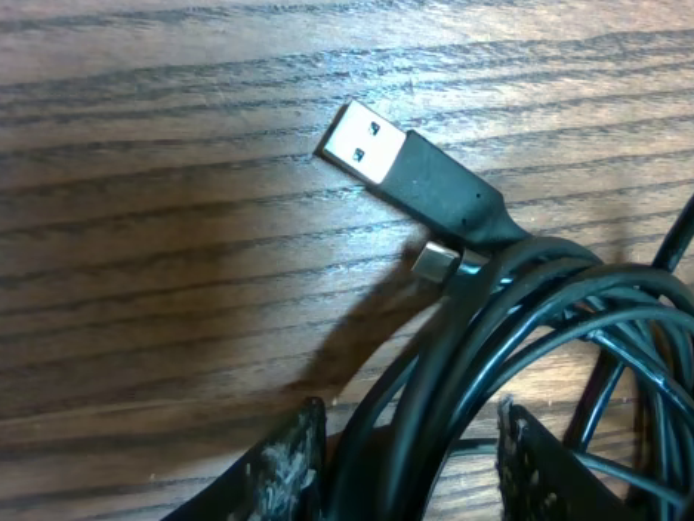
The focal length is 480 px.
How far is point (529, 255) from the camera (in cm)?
10.1
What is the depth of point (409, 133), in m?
0.098
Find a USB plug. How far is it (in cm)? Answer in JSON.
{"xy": [413, 175], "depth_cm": 9.9}
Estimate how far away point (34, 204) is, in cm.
8.1
